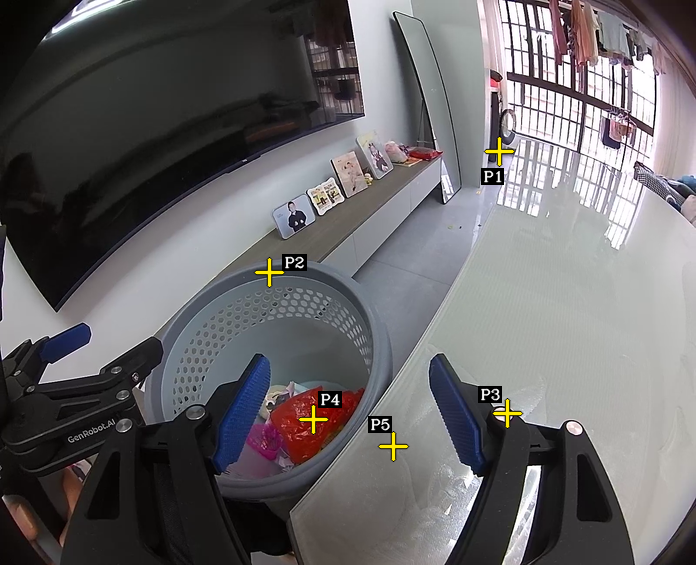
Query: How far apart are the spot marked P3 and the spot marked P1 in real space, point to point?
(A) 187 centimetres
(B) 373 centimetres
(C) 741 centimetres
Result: (B) 373 centimetres
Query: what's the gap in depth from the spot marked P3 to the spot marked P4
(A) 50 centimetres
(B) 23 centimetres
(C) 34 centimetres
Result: (B) 23 centimetres
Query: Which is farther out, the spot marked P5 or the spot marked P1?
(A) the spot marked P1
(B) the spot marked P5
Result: (A) the spot marked P1
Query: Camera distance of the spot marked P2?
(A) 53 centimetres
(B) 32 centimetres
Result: (B) 32 centimetres
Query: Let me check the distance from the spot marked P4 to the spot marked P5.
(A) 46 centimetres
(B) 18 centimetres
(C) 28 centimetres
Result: (B) 18 centimetres
